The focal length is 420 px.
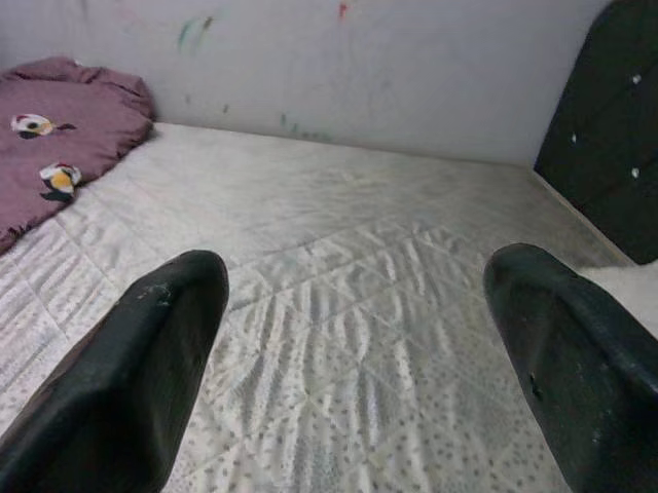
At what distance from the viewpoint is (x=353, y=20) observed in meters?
1.142

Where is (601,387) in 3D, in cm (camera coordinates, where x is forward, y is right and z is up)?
(6.3, 4.1, -2.1)

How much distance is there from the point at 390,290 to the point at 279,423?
0.315 m

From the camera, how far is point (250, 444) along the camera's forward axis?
0.454 m

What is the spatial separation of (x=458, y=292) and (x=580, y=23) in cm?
89.3

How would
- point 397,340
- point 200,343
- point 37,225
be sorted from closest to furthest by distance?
point 200,343 → point 397,340 → point 37,225

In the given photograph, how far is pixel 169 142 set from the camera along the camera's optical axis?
1145 mm

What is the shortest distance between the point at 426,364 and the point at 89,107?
1.063m

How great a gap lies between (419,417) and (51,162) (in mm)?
881

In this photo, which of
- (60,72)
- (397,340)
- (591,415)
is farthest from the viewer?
(60,72)

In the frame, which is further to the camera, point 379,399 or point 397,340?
point 397,340

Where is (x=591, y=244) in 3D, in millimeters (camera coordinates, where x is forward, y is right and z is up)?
(952, 596, 6)

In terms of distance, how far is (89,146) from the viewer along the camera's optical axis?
0.982m

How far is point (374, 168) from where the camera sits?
3.838 feet

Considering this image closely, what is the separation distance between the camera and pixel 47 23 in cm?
116.0

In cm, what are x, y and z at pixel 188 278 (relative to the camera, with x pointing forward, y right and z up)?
(8.1, -2.7, -0.6)

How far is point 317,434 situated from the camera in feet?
1.553

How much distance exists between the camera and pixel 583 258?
0.895 metres

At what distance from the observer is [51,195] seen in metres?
0.808

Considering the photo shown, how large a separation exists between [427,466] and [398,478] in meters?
0.038

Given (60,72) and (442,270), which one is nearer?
(442,270)

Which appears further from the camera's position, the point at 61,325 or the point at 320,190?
the point at 320,190

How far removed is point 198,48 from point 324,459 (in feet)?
3.760
